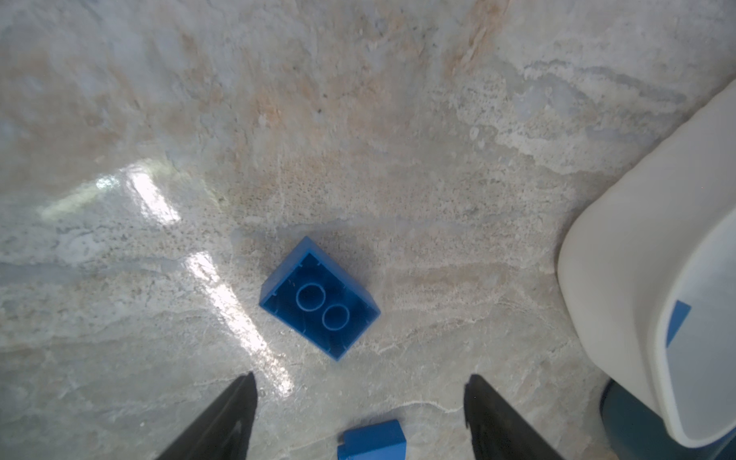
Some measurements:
more remote of the spot at (598,142) and the spot at (163,337) ... the spot at (598,142)
the upturned blue lego located at (319,298) depth value ... 125 mm
which farther the spot at (298,150) or the spot at (478,265) ... the spot at (478,265)
distance from camera to the spot at (284,199) ... 128 mm
